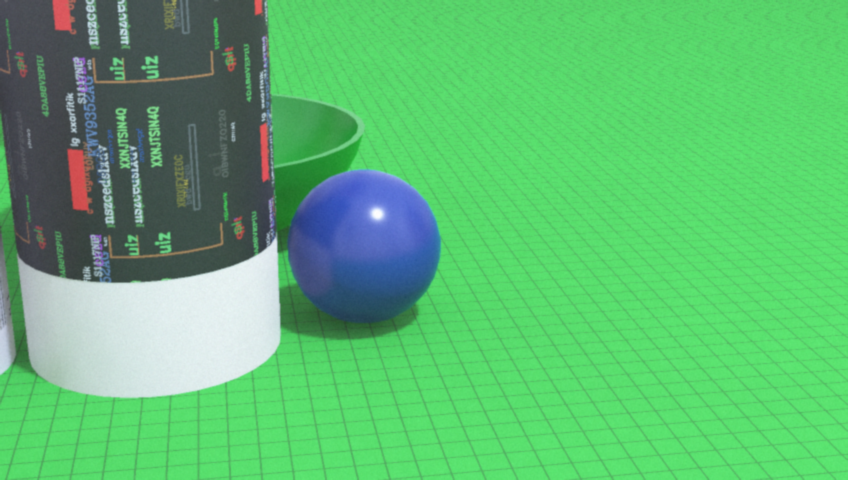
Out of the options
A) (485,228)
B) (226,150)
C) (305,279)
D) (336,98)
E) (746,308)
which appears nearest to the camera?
(226,150)

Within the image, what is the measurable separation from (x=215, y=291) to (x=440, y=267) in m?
0.137

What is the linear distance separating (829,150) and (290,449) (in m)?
0.440

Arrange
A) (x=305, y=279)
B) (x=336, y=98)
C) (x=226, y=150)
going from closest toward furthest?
1. (x=226, y=150)
2. (x=305, y=279)
3. (x=336, y=98)

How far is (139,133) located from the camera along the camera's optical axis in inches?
13.98

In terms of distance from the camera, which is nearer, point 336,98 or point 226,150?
point 226,150

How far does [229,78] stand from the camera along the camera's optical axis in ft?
1.201

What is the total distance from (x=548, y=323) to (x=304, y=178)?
120mm

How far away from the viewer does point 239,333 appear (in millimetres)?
394

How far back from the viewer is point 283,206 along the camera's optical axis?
490 mm

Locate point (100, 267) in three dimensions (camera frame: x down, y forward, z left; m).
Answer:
(0.009, 0.369, 0.101)

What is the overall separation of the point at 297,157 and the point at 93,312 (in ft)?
0.724

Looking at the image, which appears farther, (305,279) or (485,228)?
(485,228)

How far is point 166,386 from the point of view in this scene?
1.260ft

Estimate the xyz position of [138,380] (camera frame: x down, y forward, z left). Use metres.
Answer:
(0.045, 0.381, 0.092)

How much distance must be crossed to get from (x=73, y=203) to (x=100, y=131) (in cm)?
2.6

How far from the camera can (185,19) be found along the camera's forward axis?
1.149 ft

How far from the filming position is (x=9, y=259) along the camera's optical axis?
1.653ft

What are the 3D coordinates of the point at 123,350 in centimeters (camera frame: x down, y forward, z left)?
(3.5, 37.8, 9.6)

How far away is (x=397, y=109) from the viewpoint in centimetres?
77.1

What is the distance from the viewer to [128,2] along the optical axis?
0.342m

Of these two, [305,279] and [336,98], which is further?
[336,98]

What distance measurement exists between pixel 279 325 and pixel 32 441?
3.97 inches
